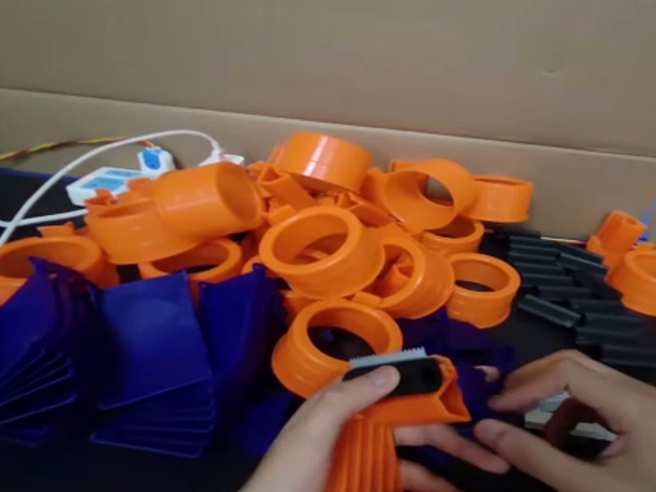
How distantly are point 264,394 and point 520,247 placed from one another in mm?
299

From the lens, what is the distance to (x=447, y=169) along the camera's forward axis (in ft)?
1.360

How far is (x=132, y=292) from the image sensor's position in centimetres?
37.4

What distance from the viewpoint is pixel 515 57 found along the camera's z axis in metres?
0.389

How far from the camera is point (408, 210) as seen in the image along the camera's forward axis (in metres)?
0.439

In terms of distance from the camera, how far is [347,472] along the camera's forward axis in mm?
235

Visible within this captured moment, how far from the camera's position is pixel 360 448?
0.244 metres

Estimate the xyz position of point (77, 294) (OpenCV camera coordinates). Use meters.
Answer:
(-0.159, 0.041, 0.352)

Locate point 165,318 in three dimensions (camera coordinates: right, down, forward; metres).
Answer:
(-0.105, 0.064, 0.353)

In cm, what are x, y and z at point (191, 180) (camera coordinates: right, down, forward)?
(-9.4, -6.4, 36.7)

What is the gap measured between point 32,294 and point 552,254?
0.430 metres

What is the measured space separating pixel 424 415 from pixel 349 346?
0.453 ft

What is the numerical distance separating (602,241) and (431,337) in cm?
27.0

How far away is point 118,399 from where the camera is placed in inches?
12.06

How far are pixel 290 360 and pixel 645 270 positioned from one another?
33.2 centimetres

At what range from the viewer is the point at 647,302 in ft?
1.274

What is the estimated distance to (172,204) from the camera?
14.42 inches
